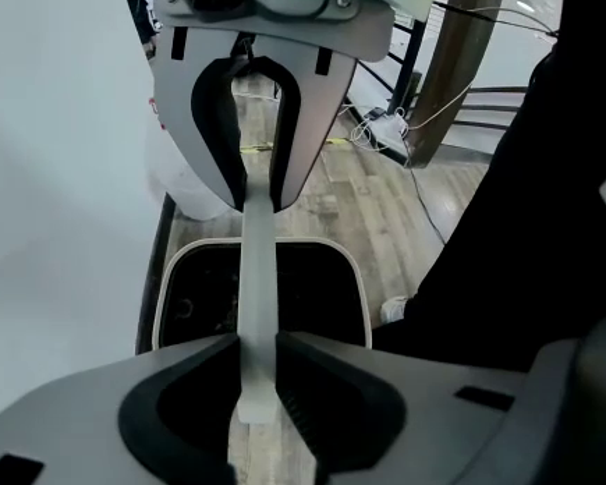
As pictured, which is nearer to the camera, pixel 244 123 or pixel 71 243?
pixel 71 243

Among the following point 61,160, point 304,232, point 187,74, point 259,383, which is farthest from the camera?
point 304,232

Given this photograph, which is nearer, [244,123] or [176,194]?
[176,194]

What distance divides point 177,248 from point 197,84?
817 mm

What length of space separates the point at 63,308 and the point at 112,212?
28.5 cm

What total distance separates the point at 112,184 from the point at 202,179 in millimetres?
553

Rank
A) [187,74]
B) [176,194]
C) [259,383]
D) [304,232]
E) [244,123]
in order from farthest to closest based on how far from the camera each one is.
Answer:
[244,123] > [304,232] > [176,194] > [259,383] > [187,74]

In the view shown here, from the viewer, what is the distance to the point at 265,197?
0.469 ft

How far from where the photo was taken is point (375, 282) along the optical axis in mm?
806

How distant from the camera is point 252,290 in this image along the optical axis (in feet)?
0.41

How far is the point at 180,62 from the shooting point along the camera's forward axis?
64mm

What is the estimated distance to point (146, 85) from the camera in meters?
0.53

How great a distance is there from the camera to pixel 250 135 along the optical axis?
112.8 centimetres

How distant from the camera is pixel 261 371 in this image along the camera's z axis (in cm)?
10.8

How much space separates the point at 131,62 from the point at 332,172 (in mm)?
974

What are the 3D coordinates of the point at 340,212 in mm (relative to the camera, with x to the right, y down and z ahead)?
(166, -129, 932)

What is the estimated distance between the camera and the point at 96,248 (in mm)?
356

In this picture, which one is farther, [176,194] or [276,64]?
[176,194]

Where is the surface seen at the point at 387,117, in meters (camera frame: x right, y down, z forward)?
(0.547, -0.742, 1.173)

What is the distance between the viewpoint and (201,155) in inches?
3.92

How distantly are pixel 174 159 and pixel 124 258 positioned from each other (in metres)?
0.34

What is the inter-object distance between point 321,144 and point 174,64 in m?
0.08

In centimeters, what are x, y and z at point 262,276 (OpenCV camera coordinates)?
(-2.4, 2.1, 12.8)
